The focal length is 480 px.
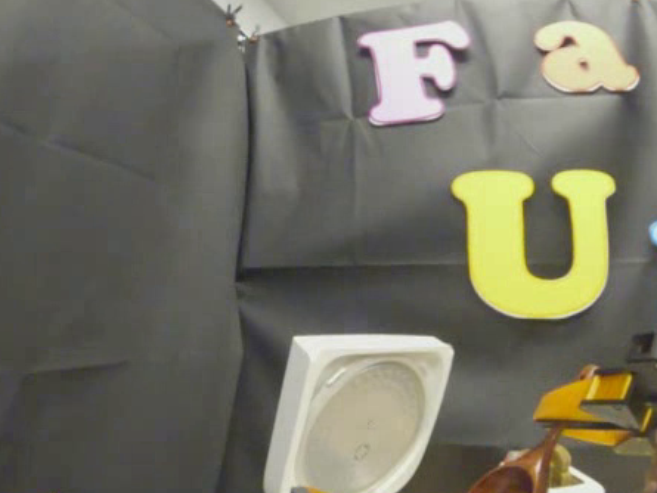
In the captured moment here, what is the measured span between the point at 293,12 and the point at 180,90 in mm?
2348

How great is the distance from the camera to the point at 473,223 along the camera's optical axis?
3.180ft

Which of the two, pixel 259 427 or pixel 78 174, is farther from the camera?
pixel 259 427

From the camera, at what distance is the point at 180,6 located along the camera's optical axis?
1.02 meters

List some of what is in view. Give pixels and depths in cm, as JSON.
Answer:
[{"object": "white rice cooker", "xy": [356, 430], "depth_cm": 52.5}]

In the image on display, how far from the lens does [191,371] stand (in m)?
0.93

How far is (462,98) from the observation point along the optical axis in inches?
41.57

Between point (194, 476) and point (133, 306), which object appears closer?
point (133, 306)

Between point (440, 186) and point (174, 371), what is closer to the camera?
point (174, 371)

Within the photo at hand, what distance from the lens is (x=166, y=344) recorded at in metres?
0.86

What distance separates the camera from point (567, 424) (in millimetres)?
385

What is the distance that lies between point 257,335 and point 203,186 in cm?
41.0

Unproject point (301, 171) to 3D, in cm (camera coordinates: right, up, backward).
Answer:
(-5.9, 20.8, -115.3)

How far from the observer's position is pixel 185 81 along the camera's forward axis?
100.4 centimetres

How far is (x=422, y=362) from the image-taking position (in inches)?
22.52

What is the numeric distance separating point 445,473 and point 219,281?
2.326ft

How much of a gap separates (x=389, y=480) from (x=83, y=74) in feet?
2.89

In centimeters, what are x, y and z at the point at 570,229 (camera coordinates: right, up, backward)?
(52.2, 5.3, -90.9)
